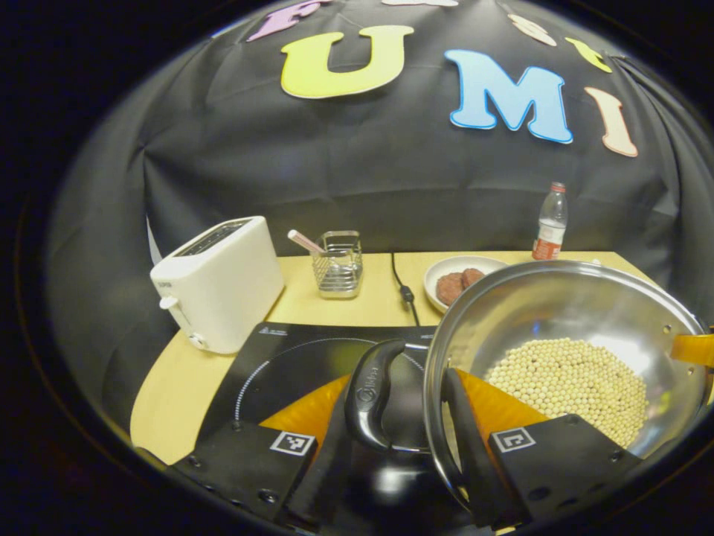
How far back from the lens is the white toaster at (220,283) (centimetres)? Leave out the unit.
30.8
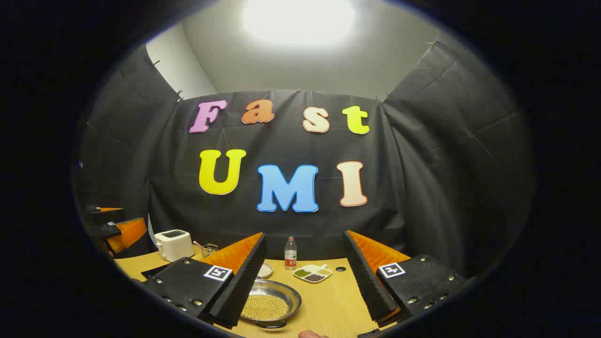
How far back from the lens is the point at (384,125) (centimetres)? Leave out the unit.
94.8
